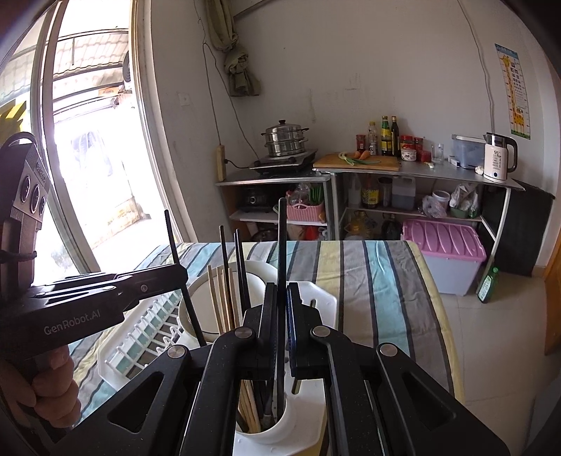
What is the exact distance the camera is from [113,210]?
9.012ft

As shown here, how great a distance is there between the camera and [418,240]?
1.02 meters

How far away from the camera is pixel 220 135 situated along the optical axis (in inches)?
50.77

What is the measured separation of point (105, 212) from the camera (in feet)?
8.04

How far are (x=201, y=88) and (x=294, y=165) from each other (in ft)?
2.61

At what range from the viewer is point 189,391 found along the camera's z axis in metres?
0.06

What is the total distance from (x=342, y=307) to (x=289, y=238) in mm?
1296

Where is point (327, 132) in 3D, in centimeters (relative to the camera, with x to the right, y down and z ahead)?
(33.2, -70.4, 132.8)

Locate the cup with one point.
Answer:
(277, 424)

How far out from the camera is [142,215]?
324.3cm

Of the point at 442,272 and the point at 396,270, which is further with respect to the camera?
the point at 442,272

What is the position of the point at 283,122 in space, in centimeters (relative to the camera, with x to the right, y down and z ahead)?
(3.0, -68.4, 118.1)

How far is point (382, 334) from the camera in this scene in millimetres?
259

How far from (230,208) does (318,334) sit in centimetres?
146.1

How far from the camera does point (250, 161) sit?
159.8cm

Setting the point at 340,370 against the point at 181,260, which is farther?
the point at 181,260

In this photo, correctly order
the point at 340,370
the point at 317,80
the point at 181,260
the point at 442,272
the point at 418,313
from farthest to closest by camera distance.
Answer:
the point at 317,80
the point at 442,272
the point at 181,260
the point at 418,313
the point at 340,370

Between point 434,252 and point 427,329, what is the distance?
2.949 feet
